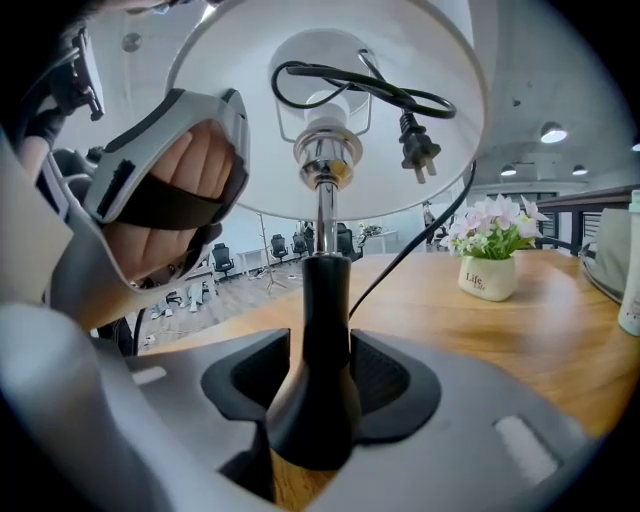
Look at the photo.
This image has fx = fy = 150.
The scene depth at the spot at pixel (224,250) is 391 centimetres.
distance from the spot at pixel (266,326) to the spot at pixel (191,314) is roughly 271 centimetres
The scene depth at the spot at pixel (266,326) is 28 centimetres.
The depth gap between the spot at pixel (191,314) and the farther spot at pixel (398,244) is 145 centimetres.
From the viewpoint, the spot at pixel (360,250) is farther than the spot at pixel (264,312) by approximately 216 centimetres.
